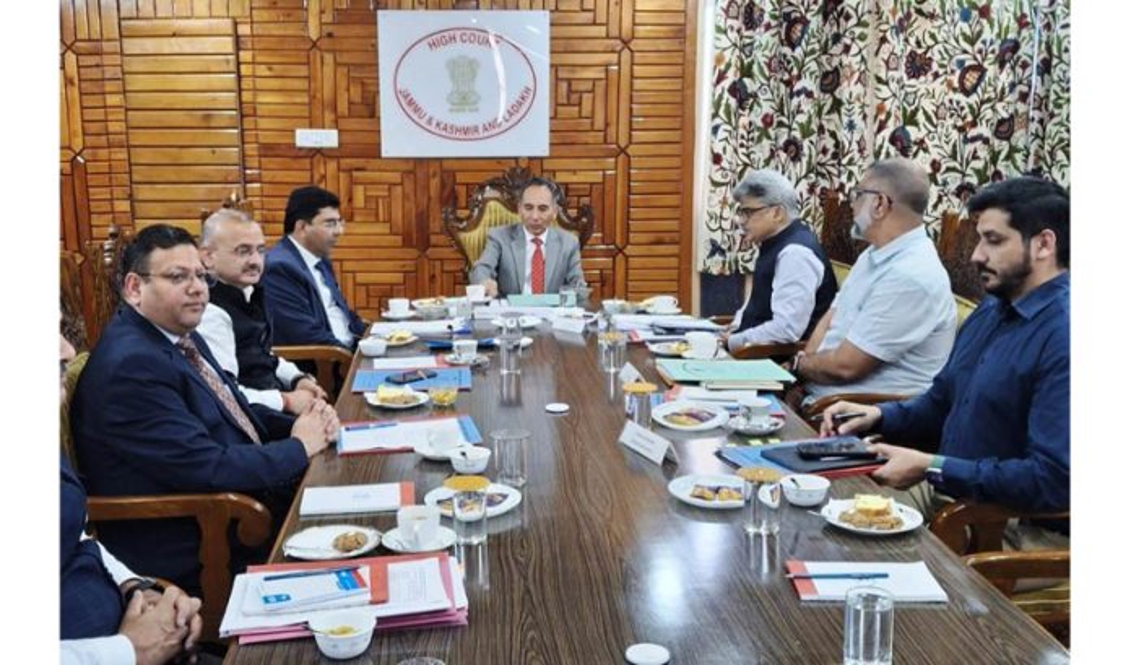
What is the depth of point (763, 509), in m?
1.581
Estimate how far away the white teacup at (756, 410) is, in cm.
225.4
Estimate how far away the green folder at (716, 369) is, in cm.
272.1
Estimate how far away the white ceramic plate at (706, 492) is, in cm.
176.9
